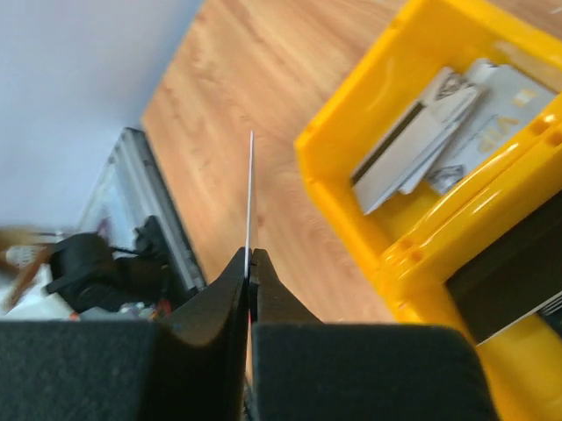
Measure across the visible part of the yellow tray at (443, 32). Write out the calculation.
Physical size ≈ 17.4 cm
Edge pixels: (322, 211), (527, 24)
Apparent size = √((527 - 322)² + (211 - 24)²) = 277 px
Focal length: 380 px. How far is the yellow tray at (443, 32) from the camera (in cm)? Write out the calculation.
Depth = focal length · physical size / apparent size = 380 · 17.4 / 277 = 23.9 cm
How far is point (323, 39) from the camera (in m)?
0.385
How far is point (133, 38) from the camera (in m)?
0.583
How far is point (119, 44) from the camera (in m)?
0.580
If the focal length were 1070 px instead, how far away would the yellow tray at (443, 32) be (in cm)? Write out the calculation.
Depth = focal length · physical size / apparent size = 1070 · 17.4 / 277 = 67.2 cm
